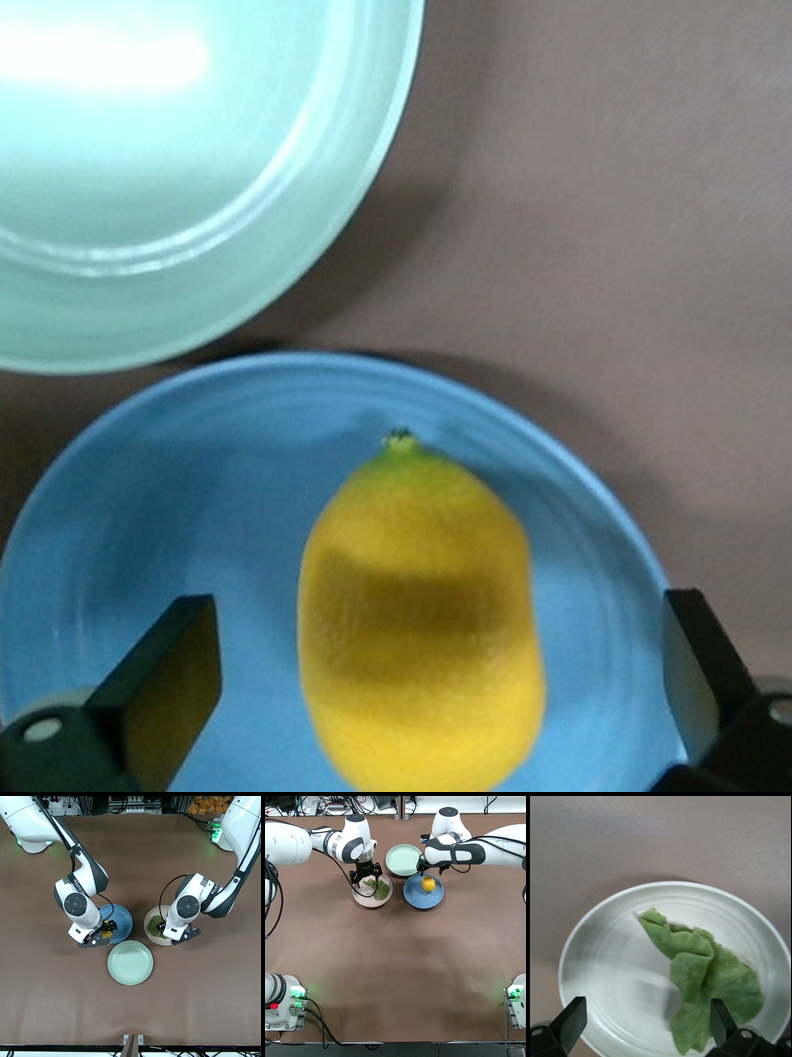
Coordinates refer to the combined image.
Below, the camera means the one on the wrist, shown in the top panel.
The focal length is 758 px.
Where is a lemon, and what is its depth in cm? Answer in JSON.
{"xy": [420, 647], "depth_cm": 16.3}
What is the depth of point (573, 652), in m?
0.213
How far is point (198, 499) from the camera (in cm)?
21.5
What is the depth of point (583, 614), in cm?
20.9
